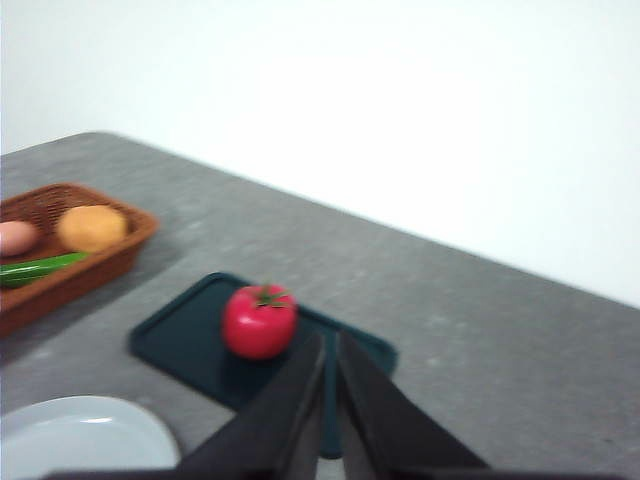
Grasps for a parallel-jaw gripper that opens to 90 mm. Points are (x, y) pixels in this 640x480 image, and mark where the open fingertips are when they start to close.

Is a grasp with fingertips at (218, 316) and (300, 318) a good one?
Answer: Yes

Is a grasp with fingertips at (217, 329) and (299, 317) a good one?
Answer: Yes

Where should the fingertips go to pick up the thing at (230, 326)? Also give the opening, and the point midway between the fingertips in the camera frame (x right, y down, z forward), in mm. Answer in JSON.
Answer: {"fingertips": [[215, 322], [302, 325]], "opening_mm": 90, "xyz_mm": [-72, 90, 475]}

